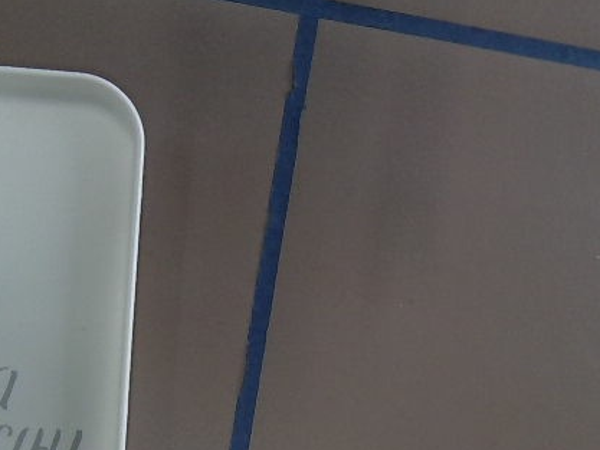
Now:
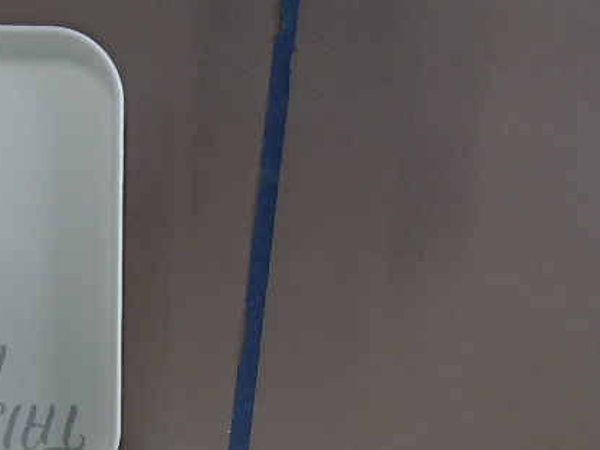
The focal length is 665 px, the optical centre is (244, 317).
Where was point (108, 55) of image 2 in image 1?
[130, 100]
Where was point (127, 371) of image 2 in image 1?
[132, 399]
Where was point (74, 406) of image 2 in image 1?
[79, 431]
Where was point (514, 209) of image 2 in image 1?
[497, 263]
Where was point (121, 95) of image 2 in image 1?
[142, 140]
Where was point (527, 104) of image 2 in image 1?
[512, 169]
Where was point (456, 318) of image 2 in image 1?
[442, 361]
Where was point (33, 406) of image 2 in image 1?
[40, 429]
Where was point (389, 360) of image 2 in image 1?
[378, 398]
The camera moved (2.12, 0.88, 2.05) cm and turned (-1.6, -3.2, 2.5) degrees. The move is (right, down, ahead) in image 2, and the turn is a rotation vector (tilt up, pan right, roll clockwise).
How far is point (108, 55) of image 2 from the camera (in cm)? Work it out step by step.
Same point in image 1: (130, 100)
Lens distortion: small
Corrected for the turn = (130, 100) rotated by (1.6, 3.2, -2.5) degrees = (157, 86)
Parallax in x = 157 - 108 = 49 px
Pixels from centre = 157 - 244 = -87 px
Depth = (focal length * move right - pixels from centre * move ahead) / parallax = (665 * 2.12 - (-87) * 2.05) / 49 = (1409.8 - (-178.35)) / 49 = 1588.15 / 49 = 32.4 cm
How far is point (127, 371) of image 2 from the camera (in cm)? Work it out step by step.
Same point in image 1: (132, 399)
Lens distortion: small
Corrected for the turn = (132, 399) rotated by (1.6, 3.2, -2.5) degrees = (173, 384)
Parallax in x = 173 - 127 = 46 px
Pixels from centre = 173 - 244 = -71 px
Depth = (focal length * move right - pixels from centre * move ahead) / parallax = (665 * 2.12 - (-71) * 2.05) / 46 = (1409.8 - (-145.55)) / 46 = 1555.35 / 46 = 33.8 cm
